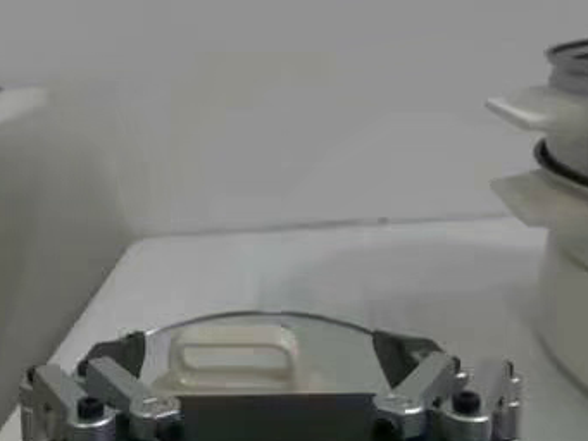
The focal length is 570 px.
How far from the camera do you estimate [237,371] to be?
363 mm

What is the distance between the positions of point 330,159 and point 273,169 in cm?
7.1

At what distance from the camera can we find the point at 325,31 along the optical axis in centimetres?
65.1

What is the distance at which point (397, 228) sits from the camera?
27.85 inches

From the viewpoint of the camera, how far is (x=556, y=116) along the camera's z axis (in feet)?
1.111

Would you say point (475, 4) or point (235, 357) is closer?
point (235, 357)

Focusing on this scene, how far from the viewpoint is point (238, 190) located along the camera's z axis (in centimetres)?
71.6

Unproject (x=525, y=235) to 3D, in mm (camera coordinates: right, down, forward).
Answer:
(254, 16, 660)

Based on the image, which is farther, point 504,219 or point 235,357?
point 504,219

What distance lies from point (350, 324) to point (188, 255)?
247 mm

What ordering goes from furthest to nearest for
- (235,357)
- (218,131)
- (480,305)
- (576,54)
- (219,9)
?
(218,131) > (219,9) > (480,305) > (576,54) > (235,357)

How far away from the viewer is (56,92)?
2.202ft

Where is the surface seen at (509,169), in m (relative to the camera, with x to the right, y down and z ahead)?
(0.256, -0.061, 0.710)

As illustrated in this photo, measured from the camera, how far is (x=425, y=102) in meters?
0.681

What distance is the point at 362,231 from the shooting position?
70.2 cm

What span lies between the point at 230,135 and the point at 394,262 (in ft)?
0.814

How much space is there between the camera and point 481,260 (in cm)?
60.7

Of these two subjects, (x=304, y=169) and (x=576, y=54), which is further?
(x=304, y=169)

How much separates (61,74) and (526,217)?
0.551m

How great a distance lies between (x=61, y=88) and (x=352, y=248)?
403 mm

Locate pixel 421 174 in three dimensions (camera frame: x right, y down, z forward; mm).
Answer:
(153, -56, 712)

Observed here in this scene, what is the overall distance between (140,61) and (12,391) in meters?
0.538

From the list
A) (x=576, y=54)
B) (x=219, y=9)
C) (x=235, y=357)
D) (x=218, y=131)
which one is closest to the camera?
(x=235, y=357)
